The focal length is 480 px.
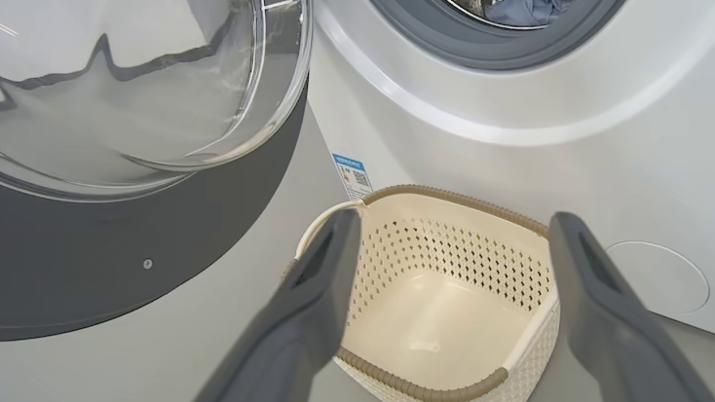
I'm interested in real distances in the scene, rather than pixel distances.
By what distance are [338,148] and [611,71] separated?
0.420 metres

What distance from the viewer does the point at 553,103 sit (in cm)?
42.0

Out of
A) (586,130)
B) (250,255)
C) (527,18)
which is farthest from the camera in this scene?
(250,255)

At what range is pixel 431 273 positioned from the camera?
65.2cm

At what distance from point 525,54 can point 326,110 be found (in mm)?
318

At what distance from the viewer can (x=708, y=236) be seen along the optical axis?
378 millimetres

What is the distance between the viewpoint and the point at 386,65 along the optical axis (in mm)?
542

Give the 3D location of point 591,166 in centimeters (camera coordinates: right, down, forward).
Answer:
(21.7, -3.0, 41.6)

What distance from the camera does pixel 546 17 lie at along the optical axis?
47.4 cm

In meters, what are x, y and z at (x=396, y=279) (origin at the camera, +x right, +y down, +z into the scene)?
(0.055, 0.106, 0.662)

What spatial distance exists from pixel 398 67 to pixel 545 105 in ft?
0.584

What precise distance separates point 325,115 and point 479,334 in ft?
1.145

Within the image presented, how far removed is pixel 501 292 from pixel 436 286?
9.4 cm

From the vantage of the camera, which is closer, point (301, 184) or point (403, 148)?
point (403, 148)

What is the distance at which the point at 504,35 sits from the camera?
44.1 centimetres

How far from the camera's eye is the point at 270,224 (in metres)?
0.855

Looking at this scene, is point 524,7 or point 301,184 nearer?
point 524,7

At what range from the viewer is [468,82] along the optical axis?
47.8 cm

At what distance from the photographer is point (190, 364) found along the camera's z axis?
26.70 inches

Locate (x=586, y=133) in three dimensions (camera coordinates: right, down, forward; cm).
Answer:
(20.5, -5.8, 39.9)

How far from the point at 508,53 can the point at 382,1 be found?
15.3 cm

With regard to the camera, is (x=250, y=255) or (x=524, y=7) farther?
(x=250, y=255)

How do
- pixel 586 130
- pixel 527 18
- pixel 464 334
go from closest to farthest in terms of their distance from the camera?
1. pixel 586 130
2. pixel 527 18
3. pixel 464 334
